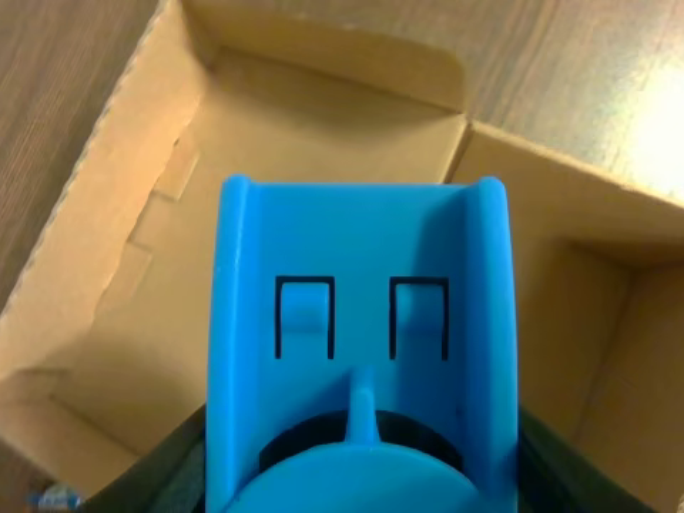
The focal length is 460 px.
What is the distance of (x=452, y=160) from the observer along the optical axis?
0.195 metres

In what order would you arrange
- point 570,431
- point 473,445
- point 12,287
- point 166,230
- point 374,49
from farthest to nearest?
point 12,287
point 570,431
point 166,230
point 374,49
point 473,445

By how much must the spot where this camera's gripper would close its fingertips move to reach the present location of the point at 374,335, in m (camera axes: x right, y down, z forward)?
(0.002, -0.019, -0.008)

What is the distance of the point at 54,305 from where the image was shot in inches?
7.99

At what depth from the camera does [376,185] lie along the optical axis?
0.091 m

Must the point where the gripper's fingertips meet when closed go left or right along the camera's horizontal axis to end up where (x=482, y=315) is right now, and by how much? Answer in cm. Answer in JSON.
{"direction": "right", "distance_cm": 2.0}

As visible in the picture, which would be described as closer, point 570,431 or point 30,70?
point 570,431

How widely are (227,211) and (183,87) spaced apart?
0.167 meters

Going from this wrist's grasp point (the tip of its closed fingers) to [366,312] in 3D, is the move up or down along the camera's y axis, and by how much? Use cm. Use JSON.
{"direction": "up", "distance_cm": 2.3}

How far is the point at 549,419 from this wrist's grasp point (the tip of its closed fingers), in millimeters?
225

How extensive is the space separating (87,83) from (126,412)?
0.767 ft

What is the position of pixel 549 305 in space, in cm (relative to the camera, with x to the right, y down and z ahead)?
(12.9, 3.0, 27.9)

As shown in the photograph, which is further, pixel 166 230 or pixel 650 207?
pixel 166 230

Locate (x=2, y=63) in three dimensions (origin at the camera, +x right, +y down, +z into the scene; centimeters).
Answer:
(-23.4, -13.4, 33.0)

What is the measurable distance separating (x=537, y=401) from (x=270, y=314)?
241 mm

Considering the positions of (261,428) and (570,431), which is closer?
(261,428)

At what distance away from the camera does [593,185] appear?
0.192 metres

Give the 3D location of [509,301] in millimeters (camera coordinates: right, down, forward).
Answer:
(29, 8, 77)

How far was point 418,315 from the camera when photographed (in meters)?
0.086

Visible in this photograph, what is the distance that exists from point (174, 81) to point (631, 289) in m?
0.282

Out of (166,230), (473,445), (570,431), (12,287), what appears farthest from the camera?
(12,287)

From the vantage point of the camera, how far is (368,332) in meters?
0.087

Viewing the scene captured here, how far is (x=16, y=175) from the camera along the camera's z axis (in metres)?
0.320

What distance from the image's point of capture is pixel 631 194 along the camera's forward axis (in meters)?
0.184

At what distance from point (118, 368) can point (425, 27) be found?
0.273 metres

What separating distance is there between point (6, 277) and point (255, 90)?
221 mm

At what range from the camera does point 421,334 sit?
8.6 cm
